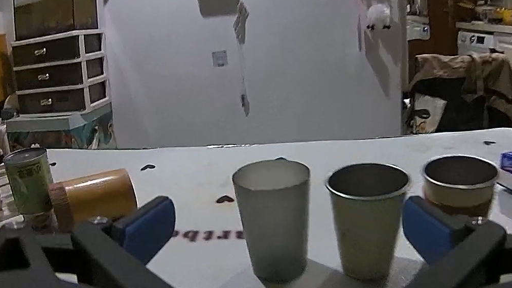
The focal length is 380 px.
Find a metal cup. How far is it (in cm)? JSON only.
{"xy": [368, 219], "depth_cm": 32.3}
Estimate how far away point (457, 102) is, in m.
1.30
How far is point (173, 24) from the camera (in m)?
1.32
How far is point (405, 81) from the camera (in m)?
1.36
